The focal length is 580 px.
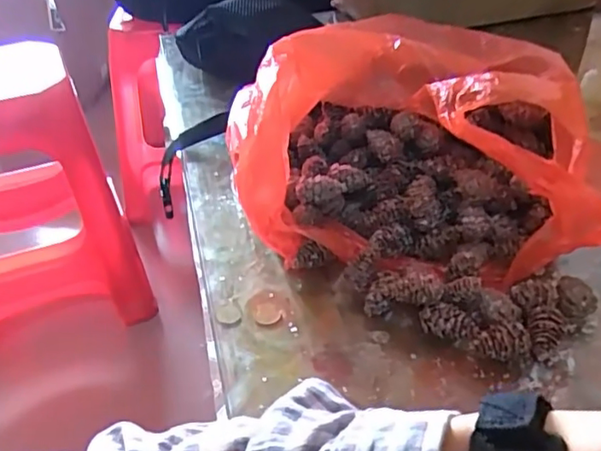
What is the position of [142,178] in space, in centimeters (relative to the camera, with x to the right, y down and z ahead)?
(-37.4, -11.2, 135.5)

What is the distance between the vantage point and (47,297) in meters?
1.042

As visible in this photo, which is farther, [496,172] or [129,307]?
[129,307]

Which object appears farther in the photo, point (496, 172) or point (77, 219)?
point (77, 219)

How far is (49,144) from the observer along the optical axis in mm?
912

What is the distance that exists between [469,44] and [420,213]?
0.704ft

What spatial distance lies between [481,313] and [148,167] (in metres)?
1.060

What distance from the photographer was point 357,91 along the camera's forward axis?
51.1 cm

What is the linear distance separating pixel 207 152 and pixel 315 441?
0.416m

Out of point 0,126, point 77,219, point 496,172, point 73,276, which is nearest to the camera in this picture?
point 496,172

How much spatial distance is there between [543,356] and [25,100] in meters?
0.826

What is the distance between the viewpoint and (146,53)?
1.230 m

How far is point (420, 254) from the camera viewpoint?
0.457 m

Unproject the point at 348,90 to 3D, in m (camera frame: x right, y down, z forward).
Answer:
(0.041, -0.116, 0.507)

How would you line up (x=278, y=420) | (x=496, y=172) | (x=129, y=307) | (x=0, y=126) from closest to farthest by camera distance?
(x=278, y=420), (x=496, y=172), (x=0, y=126), (x=129, y=307)

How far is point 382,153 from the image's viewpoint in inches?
19.18

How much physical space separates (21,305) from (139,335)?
0.798 ft

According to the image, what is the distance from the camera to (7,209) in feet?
3.968

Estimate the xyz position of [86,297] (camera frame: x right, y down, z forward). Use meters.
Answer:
(-0.421, 0.142, 1.118)

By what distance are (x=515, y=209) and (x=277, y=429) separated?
0.274 meters

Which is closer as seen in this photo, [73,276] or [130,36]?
[73,276]

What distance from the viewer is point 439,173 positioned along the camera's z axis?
1.549 ft

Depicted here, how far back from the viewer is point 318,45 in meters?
0.485
